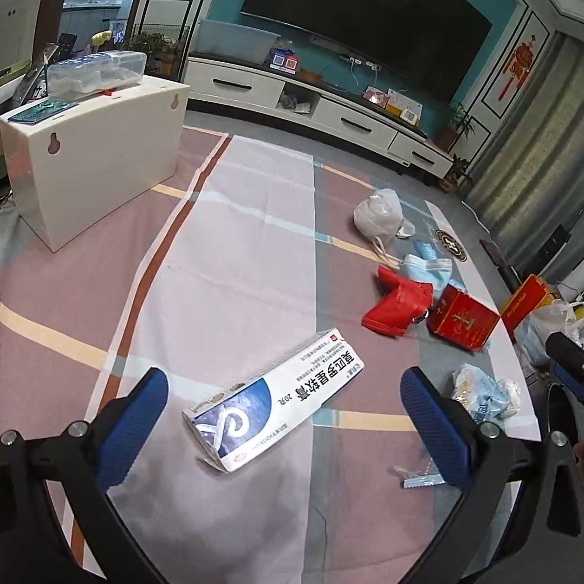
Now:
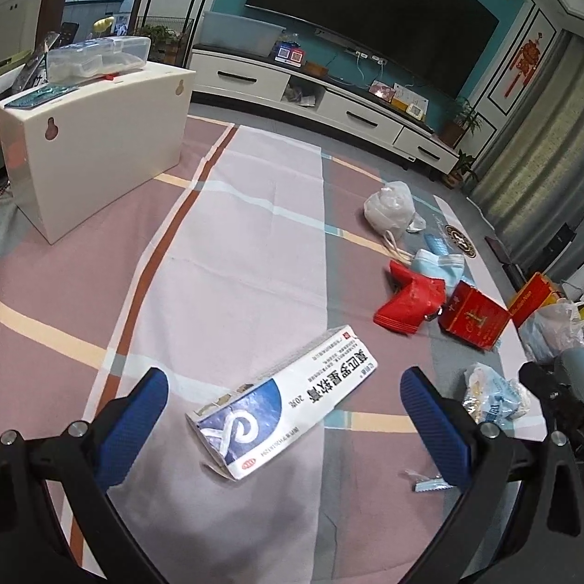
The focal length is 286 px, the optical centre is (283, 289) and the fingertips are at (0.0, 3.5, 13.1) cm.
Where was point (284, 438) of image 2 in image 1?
[274, 433]
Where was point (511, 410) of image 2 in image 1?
[500, 409]
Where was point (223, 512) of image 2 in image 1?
[217, 504]
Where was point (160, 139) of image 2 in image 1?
[157, 152]
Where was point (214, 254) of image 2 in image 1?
[208, 262]
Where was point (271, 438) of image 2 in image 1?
[261, 434]
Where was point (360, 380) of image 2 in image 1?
[346, 380]
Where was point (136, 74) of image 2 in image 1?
[133, 88]
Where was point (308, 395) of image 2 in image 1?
[296, 394]
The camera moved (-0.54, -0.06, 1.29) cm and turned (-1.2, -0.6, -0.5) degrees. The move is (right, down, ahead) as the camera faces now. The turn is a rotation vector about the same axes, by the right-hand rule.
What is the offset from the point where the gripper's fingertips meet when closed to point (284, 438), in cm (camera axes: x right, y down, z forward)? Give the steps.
Match in image 1: (274, 433)
Lens distortion: noticeable, but triangulation still works here
With the camera's turn undone = (274, 433) rotated by (1.2, 0.6, 0.5) degrees = (276, 425)
Parallax in y = 425 - 438 = -13 px
Pixels from centre = 425 - 289 = 136 px
Depth = (focal length * move down - pixels from centre * move ahead) / parallax = (286 * (-0.06) - 136 * 1.29) / (-13) = (-17.16 - 175.44) / (-13) = -192.6 / (-13) = 14.8 cm
Right of the camera ~ 0.1 cm
Down from the camera ~ 8.5 cm
From the fingertips = (right, down, depth) - fingertips = (0.1, 8.5, 14.8) - (0.0, 3.5, 13.1) = (0.1, 5.0, 1.7) cm
If I closed now, would that point be between the fingertips? no
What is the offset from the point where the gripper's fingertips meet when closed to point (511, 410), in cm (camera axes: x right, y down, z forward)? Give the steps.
Match in image 1: (500, 409)
Lens distortion: too large to triangulate
Depth by eye ~ 19.9 cm
Right of the camera ~ 23.1 cm
Down from the camera ~ 12.2 cm
From the fingertips = (right, down, depth) - fingertips = (23.1, 12.2, 19.9) - (0.0, 3.5, 13.1) = (23.1, 8.7, 6.8) cm
If I closed now, would that point be between the fingertips? no
